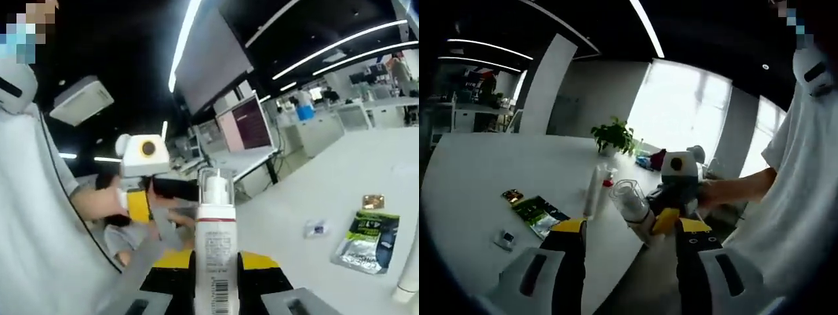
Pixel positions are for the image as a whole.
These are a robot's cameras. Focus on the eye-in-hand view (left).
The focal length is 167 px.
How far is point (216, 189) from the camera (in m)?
0.121
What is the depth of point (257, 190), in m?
2.136
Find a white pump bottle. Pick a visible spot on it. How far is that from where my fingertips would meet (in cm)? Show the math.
Where the fingertips would meet: pixel (231, 247), depth ≈ 12.8 cm
White pump bottle: pixel (216, 250), depth ≈ 10.2 cm
Ahead = object depth - fingertip depth = 10.2 - 12.8 = -2.6 cm
Right of the fingertips ≈ -1.2 cm
Down from the fingertips ≈ -0.9 cm
Total distance = √(ahead² + right² + down²) = √((-2.6)² + (-1.2)² + (-0.9)²) = 3.0 cm
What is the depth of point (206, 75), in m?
0.647
